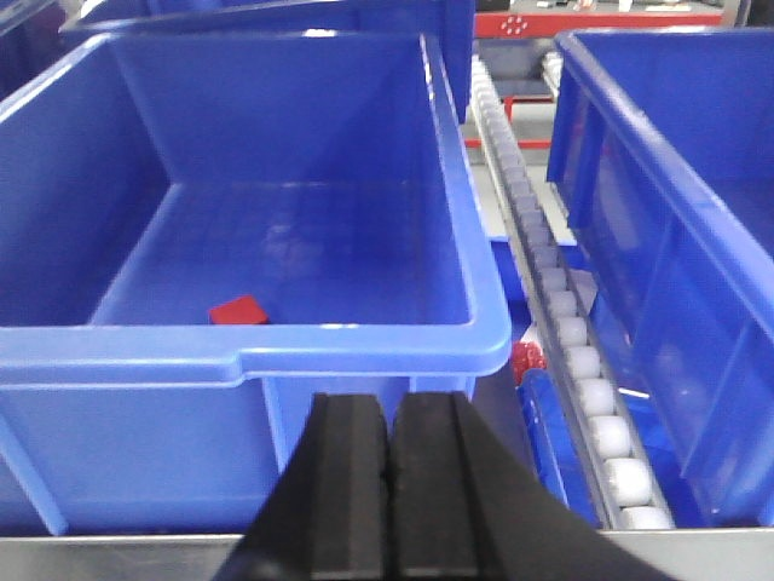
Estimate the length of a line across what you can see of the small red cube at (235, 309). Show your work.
Real size ≈ 4.3 cm
Endpoints: (209, 309), (263, 309)
Size in the image = 263 - 209 = 54 px
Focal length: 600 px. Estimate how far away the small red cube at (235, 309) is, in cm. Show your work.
Depth = focal length * real size / size in the image = 600 * 4.3 / 54 = 47.8 cm
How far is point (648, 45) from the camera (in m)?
0.63
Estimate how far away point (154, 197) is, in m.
0.68
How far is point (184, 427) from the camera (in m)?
0.30
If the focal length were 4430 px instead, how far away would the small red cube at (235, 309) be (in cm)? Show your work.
Depth = focal length * real size / size in the image = 4430 * 4.3 / 54 = 352.8 cm
